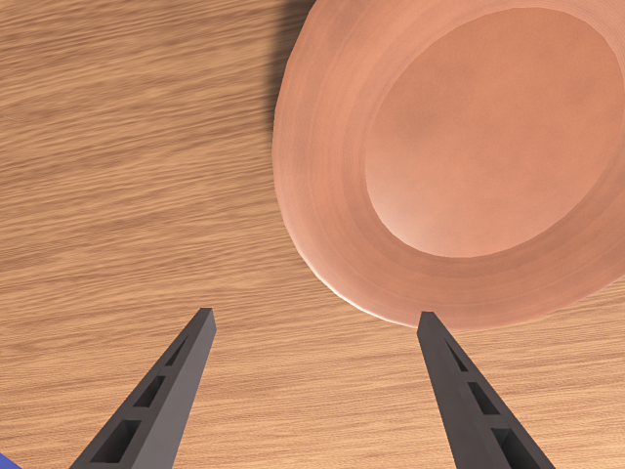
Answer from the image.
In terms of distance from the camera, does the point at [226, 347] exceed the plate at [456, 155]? Yes
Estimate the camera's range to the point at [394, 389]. 31.1 cm
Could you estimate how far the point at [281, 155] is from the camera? 17.1 cm
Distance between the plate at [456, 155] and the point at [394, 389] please 23.5 cm
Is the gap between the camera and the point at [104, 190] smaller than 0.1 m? No
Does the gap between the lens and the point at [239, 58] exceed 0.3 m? No
